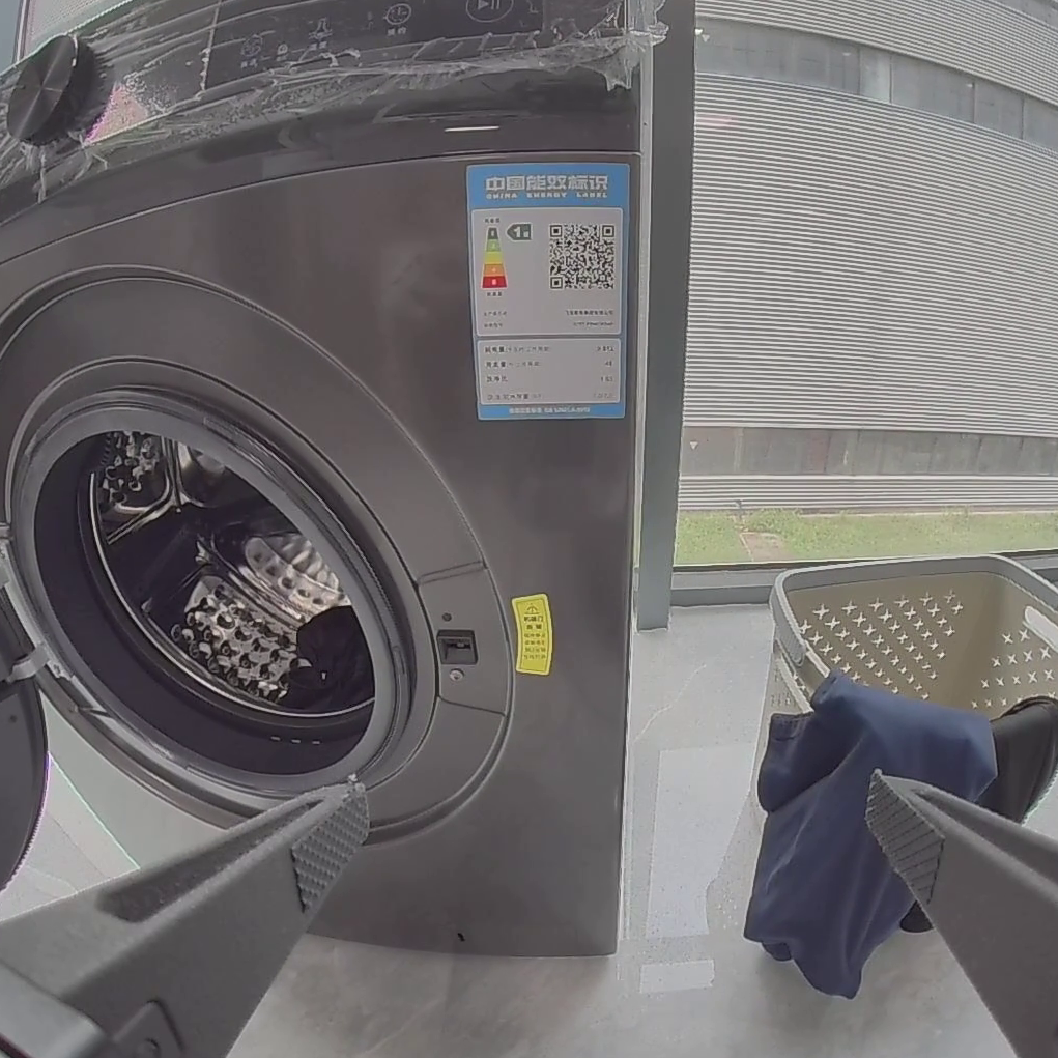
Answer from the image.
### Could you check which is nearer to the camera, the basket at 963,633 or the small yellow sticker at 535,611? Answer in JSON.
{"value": "small yellow sticker"}

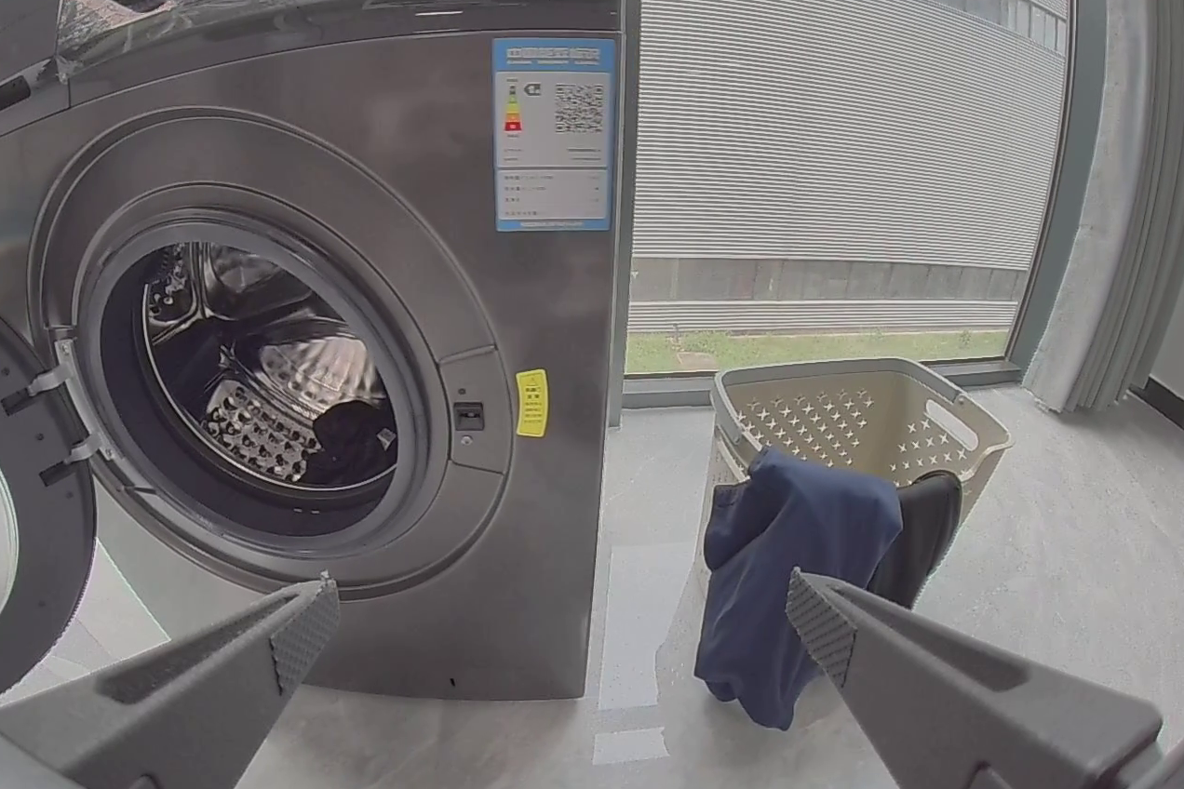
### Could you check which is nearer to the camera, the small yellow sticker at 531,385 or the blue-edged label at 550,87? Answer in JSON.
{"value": "blue-edged label"}

